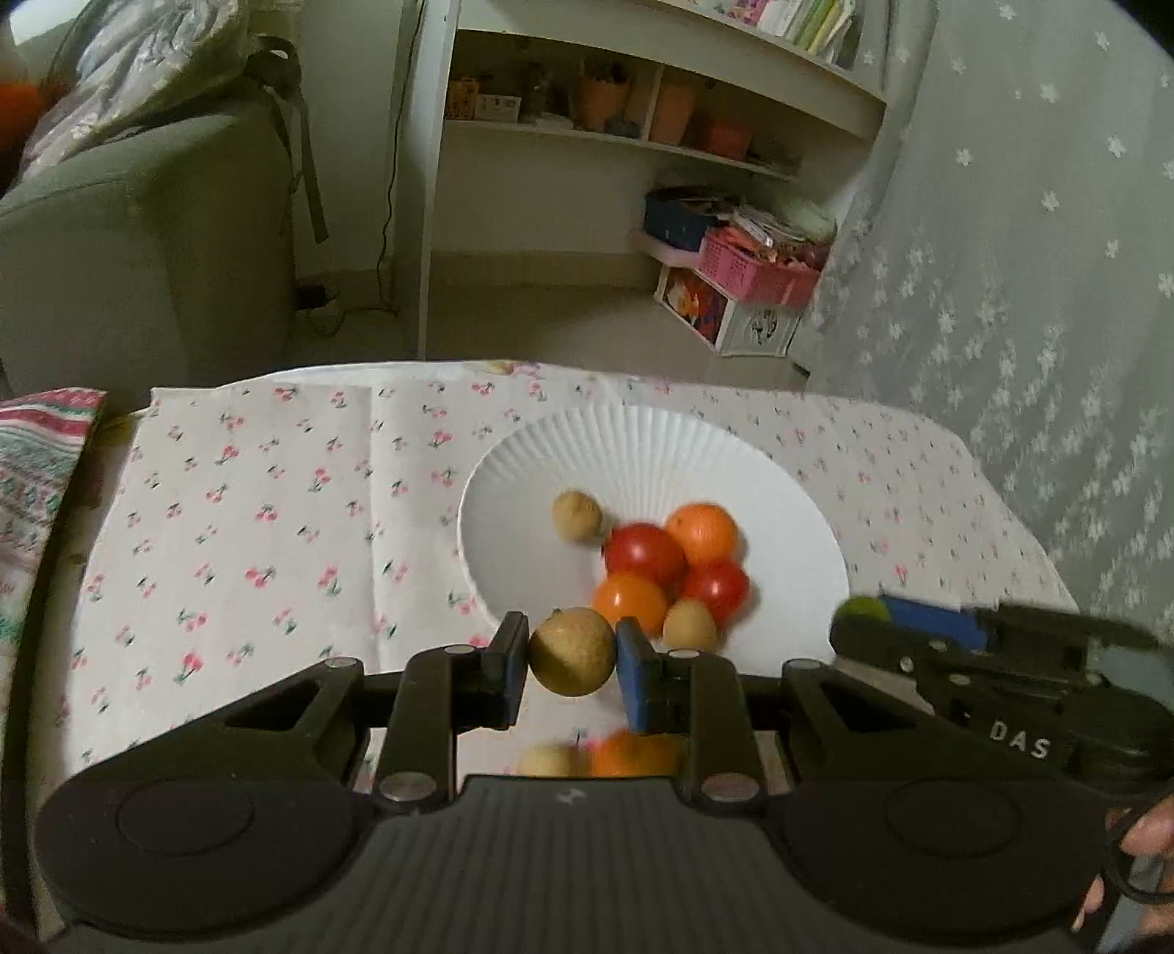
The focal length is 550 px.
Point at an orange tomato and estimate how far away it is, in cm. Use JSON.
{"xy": [625, 594], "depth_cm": 24.6}
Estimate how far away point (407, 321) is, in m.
0.955
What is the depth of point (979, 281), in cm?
69.5
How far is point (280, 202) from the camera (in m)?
0.604
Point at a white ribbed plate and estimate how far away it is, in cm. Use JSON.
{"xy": [646, 461], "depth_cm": 33.8}
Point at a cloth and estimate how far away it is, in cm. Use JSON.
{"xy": [996, 289], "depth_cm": 66.5}
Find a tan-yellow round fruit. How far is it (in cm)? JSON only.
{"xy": [572, 647], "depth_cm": 13.8}
